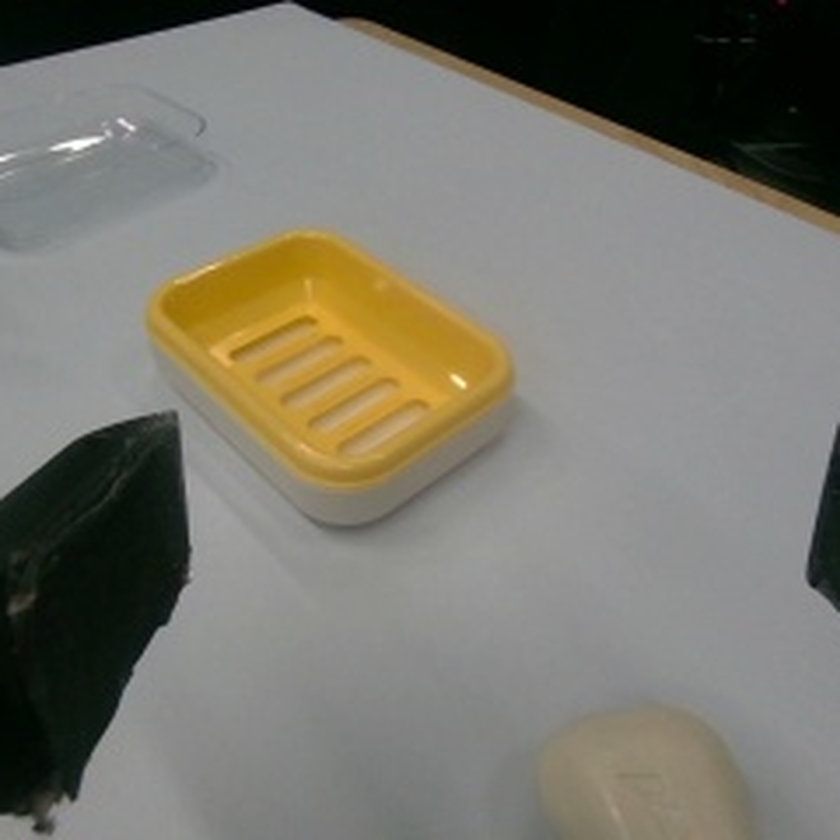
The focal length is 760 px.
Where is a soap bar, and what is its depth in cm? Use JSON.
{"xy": [642, 778], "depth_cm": 17.9}
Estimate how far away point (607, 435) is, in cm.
30.2
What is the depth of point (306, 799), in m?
0.201
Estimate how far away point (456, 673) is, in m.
0.228
